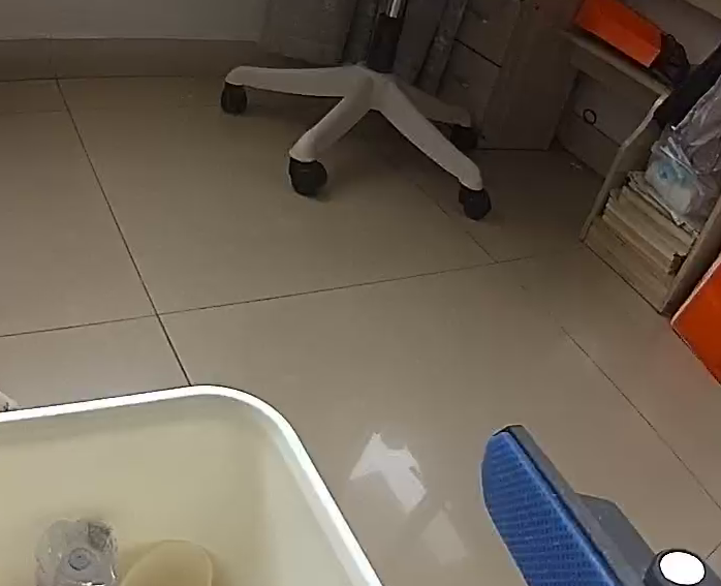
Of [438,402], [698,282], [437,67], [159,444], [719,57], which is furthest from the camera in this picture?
[437,67]

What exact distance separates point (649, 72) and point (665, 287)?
482mm

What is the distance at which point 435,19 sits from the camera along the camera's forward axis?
1.374 m

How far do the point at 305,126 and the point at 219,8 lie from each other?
1.135 feet

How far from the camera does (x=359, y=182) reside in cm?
114.5

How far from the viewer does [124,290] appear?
752mm

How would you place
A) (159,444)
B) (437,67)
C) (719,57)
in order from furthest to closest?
(437,67) → (719,57) → (159,444)

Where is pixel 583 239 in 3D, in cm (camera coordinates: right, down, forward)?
(45.6, -10.2, 124.0)

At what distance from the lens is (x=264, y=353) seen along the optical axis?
0.746 m

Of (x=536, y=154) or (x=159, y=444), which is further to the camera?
(x=536, y=154)

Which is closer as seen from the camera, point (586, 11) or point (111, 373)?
point (111, 373)

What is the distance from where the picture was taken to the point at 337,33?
4.412 feet

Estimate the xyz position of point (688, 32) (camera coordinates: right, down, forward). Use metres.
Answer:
(0.777, -0.561, 1.231)

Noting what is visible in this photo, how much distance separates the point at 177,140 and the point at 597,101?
1081mm

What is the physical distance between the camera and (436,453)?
2.325ft

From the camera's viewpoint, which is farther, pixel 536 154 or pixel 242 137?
pixel 536 154

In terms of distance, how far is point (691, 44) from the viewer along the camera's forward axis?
4.037 feet

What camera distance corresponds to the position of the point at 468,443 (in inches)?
28.76

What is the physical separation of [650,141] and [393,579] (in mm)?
927

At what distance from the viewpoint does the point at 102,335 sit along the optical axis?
68.8cm

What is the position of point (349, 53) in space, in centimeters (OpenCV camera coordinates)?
(-1.1, -54.4, 139.3)

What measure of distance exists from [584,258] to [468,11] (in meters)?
0.622

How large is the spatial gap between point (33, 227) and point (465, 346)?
617mm
